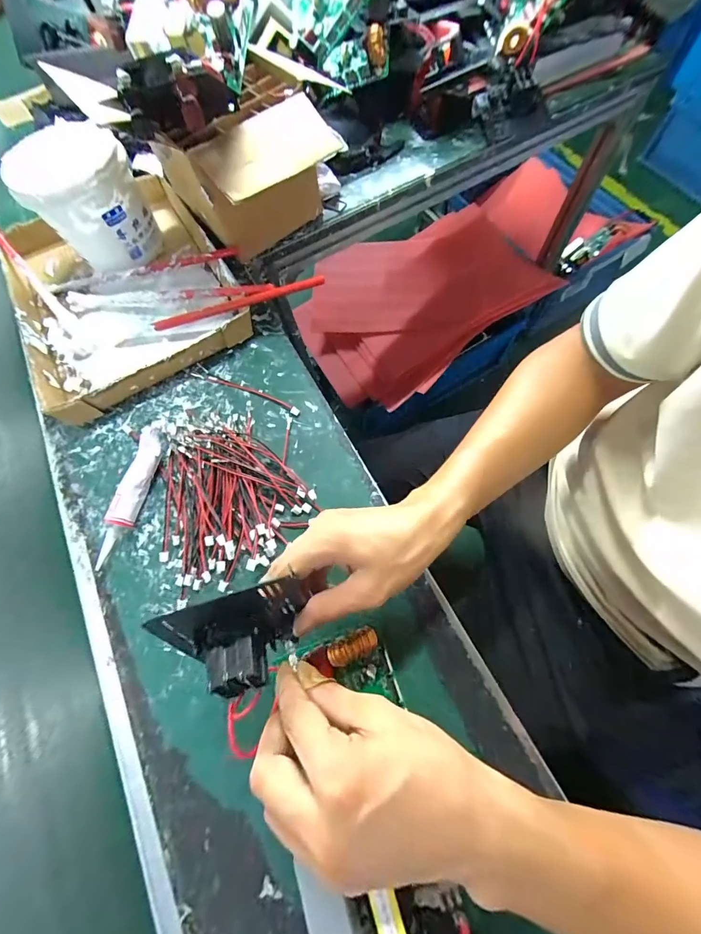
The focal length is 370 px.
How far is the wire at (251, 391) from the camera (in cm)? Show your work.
Edges: (196, 371), (300, 413)
Real size: about 12.4 cm
Size in the image = sqrt((300 - 196)^2 + (413 - 371)^2) = 112 px
Depth = focal length * real size / size in the image = 370 * 12.4 / 112 = 41.0 cm
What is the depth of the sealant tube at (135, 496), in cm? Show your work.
Edges: (162, 421), (97, 572)
Real size: about 16.2 cm
Size in the image = sqrt((162 - 97)^2 + (572 - 421)^2) = 164 px
Depth = focal length * real size / size in the image = 370 * 16.2 / 164 = 36.5 cm
